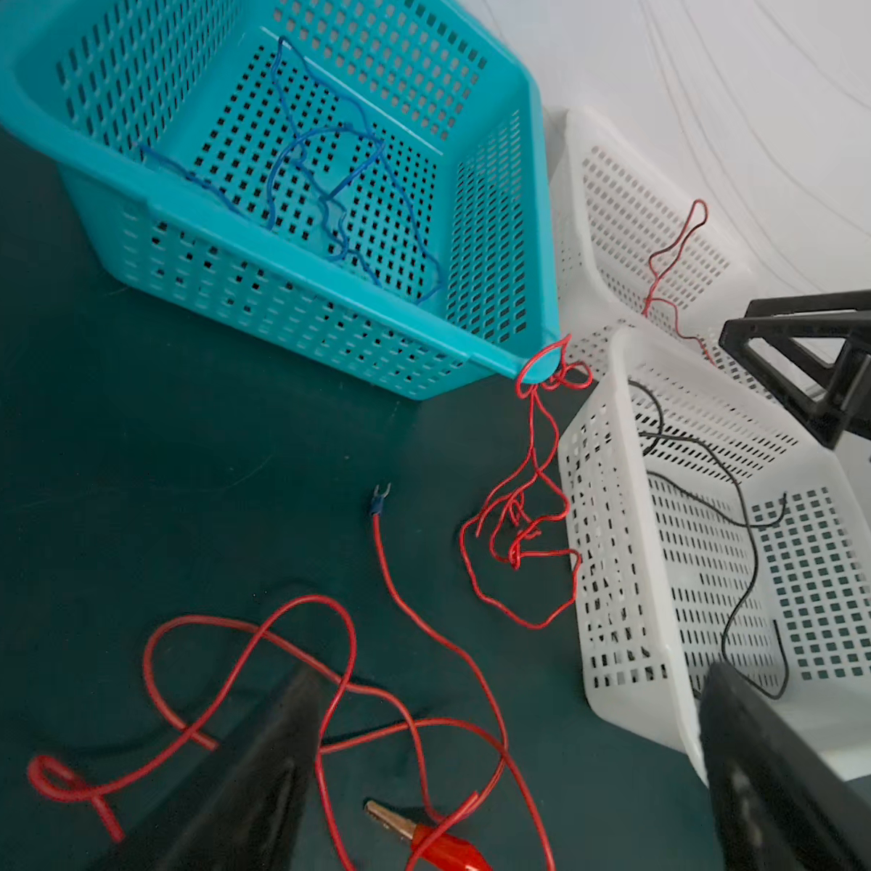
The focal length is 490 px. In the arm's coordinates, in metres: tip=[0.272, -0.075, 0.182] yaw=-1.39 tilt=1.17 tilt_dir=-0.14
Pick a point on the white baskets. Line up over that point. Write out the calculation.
White baskets: pixel (633, 641)
Going straight down, the gripper lands at: (255, 748)
Gap right in the picture ~ 0.178 m
Gap up in the picture ~ 0.050 m
Picture right, in the arm's axes = (cos(yaw), sin(yaw)) = (cos(-1.39), sin(-1.39)) = (0.180, -0.984)
Picture up, in the arm's axes = (-sin(yaw), cos(yaw)) = (0.984, 0.180)
Move = gap right * picture right + gap up * picture up = 0.178 * (0.180, -0.984) + 0.050 * (0.984, 0.180) = (0.081, -0.166) m
New position = tip + move = (0.272, -0.075) + (0.081, -0.166) = (0.353, -0.241) m
Distance to move = sqrt(0.081**2 + (-0.166)**2) = 0.185 m
Already lined up (within 0.02 m)? 0.185 >= 0.02, so no
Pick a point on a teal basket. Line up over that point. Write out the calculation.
Teal basket: pixel (271, 301)
Going straight down, the gripper lands at: (255, 748)
Gap right in the picture ~ -0.052 m (measured in the arm's xy plane; from this camera angle, the point appears right of the landing spot)
Gap up in the picture ~ 0.176 m
Picture right, in the arm's axes = (cos(yaw), sin(yaw)) = (cos(-1.39), sin(-1.39)) = (0.180, -0.984)
Picture up, in the arm's axes = (-sin(yaw), cos(yaw)) = (0.984, 0.180)
Move = gap right * picture right + gap up * picture up = -0.052 * (0.180, -0.984) + 0.176 * (0.984, 0.180) = (0.164, 0.083) m
New position = tip + move = (0.272, -0.075) + (0.164, 0.083) = (0.436, 0.008) m
Distance to move = sqrt(0.164**2 + 0.083**2) = 0.184 m
Already lined up (within 0.02 m)? 0.184 >= 0.02, so no
